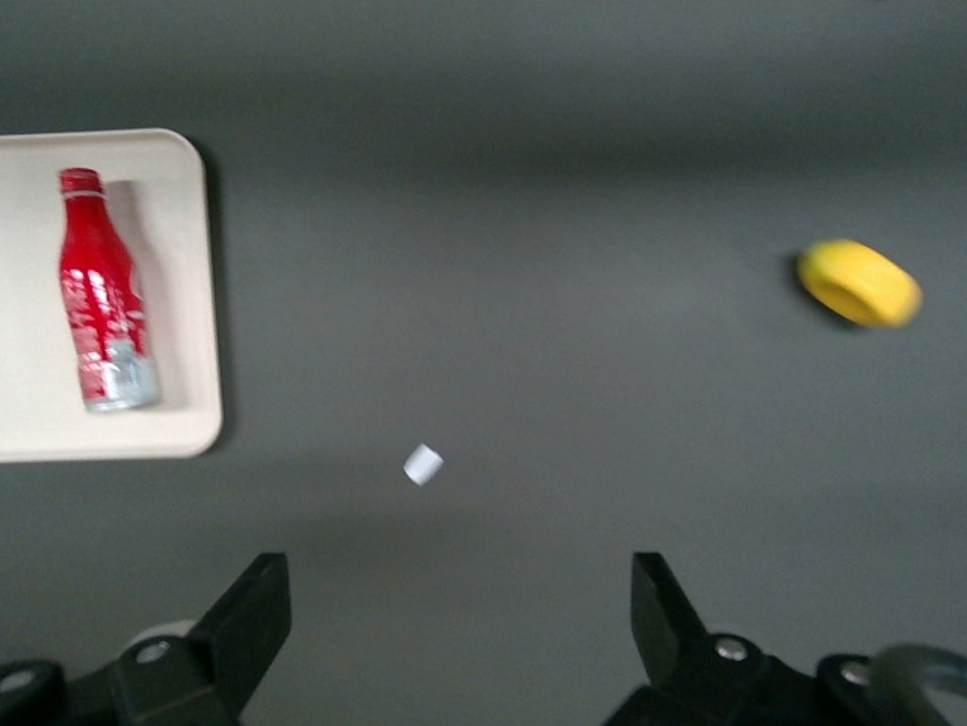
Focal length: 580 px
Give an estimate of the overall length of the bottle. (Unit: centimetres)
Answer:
approx. 18.8 centimeters
